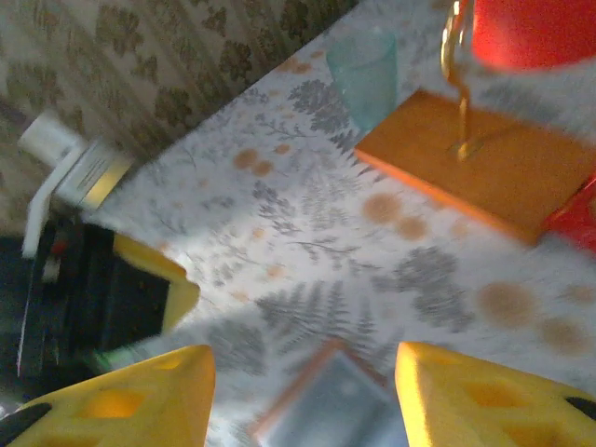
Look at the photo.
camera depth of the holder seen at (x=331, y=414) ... 28.0 centimeters
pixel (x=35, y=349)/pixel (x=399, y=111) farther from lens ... Pixel (x=399, y=111)
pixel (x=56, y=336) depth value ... 19.0 centimeters
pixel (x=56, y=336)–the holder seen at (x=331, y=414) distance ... 19.8 centimeters
